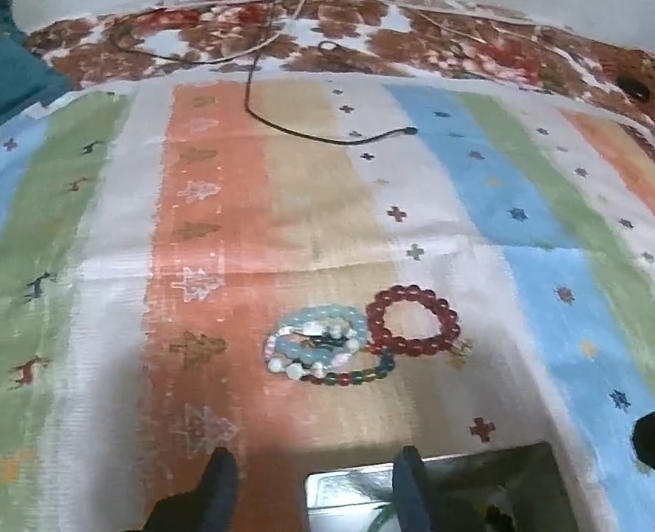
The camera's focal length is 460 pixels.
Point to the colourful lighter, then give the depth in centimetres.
No colourful lighter in this image.
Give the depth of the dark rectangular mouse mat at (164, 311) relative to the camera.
No dark rectangular mouse mat in view.
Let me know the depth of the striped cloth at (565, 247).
Approximately 43.5cm.
